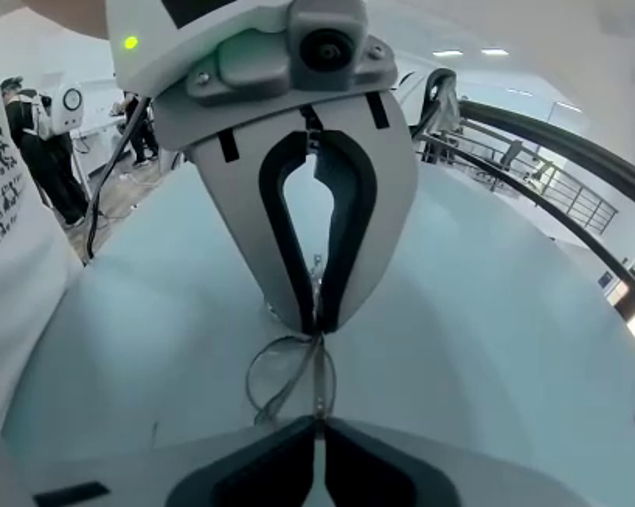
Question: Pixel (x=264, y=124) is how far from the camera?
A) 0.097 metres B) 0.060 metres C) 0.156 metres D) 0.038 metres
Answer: A

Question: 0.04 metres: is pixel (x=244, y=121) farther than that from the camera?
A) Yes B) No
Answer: A

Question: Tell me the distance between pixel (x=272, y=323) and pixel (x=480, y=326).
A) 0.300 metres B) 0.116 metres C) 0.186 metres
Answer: C

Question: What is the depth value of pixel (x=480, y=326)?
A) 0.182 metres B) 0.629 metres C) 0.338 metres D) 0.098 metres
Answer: A

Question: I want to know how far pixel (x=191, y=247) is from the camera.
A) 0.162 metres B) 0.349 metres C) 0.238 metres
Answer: C

